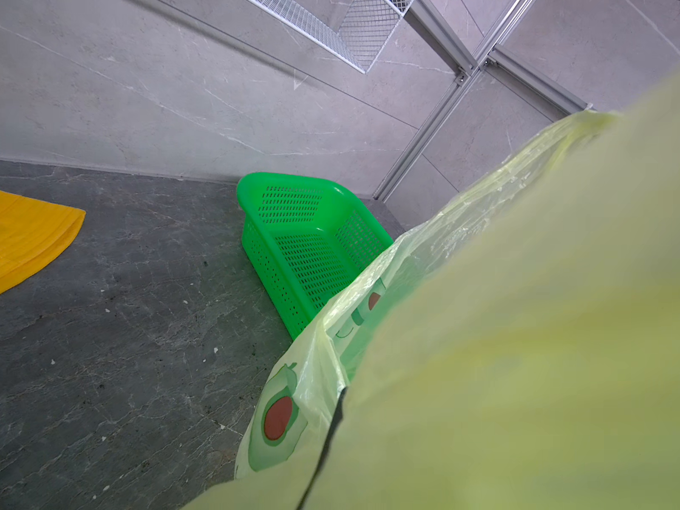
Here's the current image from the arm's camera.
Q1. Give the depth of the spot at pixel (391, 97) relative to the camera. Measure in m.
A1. 0.664 metres

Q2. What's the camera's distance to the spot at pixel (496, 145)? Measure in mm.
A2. 719 millimetres

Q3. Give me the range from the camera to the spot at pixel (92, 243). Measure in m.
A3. 0.355 metres

